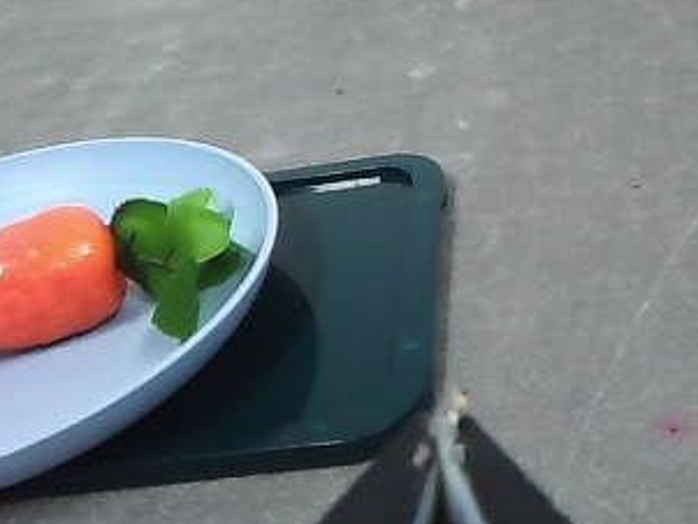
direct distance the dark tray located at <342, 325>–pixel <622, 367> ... 0.09 m
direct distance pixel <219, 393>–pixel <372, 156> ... 0.15 m
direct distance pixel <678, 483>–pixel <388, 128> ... 0.24 m
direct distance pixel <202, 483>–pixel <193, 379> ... 0.04 m
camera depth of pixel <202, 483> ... 0.31 m
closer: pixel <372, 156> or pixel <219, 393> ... Pixel <219, 393>
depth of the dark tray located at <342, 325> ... 0.35 m
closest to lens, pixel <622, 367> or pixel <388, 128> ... Pixel <622, 367>
